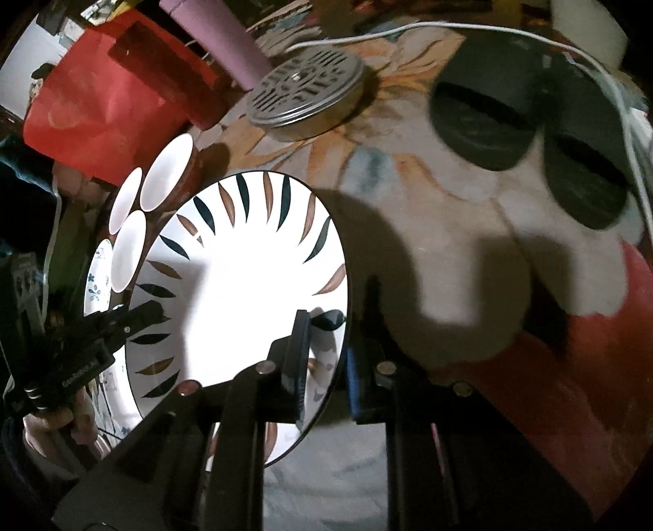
Operator: quick q: pixel (456, 76) under 6.5 cm from the cam? Format: JSON
Robot: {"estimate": false}
Operator: How far does pixel (430, 368) lie from the point of view of this shot in centimeters? Format: JSON
Robot: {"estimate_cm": 13.8}
Operator: Where along the depth axis is pixel (144, 356), counting from the camera in centimeters? Format: JSON
Robot: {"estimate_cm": 15.8}
Operator: Please tell me whether pixel (364, 184) or pixel (517, 357) is farther from the camera. Format: JSON
Robot: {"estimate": "pixel (364, 184)"}
Operator: Estimate depth: pixel (252, 376). Measure in centimeters. Format: JSON
Robot: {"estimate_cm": 7.3}
